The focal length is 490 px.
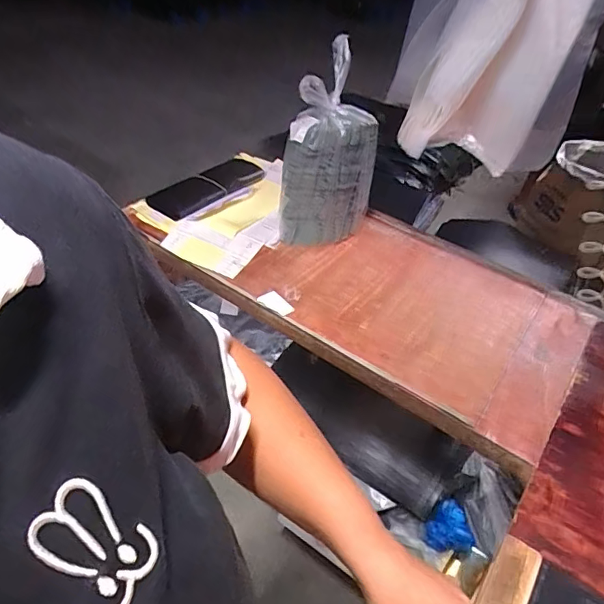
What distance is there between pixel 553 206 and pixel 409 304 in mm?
1369

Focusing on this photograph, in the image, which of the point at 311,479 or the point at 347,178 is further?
the point at 347,178

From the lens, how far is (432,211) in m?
2.418

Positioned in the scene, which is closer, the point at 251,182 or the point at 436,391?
the point at 436,391

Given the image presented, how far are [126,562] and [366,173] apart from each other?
3.524 feet

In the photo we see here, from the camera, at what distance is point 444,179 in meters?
2.690

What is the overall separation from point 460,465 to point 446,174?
186.5cm

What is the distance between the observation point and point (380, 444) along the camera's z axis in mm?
1278

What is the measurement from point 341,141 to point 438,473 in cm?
82.4

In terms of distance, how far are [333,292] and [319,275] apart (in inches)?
2.31

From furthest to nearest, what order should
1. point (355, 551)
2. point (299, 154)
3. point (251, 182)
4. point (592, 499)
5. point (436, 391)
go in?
point (251, 182) > point (299, 154) > point (436, 391) > point (592, 499) > point (355, 551)

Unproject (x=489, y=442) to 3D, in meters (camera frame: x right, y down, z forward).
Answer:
(0.302, 0.226, 0.797)

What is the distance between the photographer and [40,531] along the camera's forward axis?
0.140m

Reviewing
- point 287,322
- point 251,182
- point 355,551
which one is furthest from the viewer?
point 251,182

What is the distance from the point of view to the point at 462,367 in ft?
3.016

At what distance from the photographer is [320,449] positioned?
0.375 metres

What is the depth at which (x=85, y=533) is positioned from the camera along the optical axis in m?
0.150

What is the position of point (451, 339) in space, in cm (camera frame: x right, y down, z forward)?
(29.6, 7.5, 97.7)

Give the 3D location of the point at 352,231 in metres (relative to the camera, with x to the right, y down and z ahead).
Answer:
(0.126, -0.174, 1.219)

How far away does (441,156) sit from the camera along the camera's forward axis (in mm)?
2478

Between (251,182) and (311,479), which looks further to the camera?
(251,182)

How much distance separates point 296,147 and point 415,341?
0.486 m

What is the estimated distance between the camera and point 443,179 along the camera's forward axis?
2692 mm
